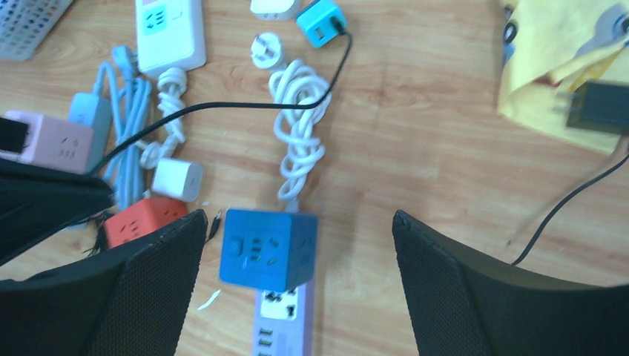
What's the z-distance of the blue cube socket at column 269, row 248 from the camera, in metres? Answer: 0.239 m.
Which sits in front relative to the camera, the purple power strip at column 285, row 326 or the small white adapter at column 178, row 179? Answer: The purple power strip.
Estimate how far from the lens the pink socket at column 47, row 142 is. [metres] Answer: 0.343 m.
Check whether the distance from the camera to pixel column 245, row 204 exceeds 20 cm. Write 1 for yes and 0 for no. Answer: 1
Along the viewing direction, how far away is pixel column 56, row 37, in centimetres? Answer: 47.3 cm.
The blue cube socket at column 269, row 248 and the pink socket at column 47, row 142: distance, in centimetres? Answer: 29.0 cm.
